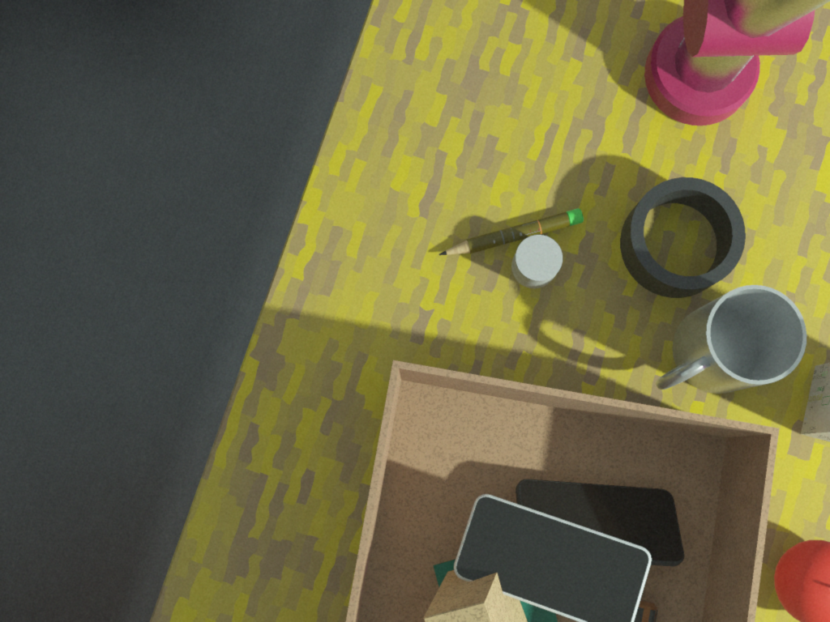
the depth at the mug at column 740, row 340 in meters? 0.926 m.
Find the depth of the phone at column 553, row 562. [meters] 0.827 m.
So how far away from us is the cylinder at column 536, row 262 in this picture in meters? 0.899 m.
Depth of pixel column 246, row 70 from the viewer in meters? 1.766 m.
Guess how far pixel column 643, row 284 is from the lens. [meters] 0.929 m.
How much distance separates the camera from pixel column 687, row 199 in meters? 0.930 m.
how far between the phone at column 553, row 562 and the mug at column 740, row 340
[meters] 0.267 m.
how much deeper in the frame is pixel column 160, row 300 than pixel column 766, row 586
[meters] 0.811 m.
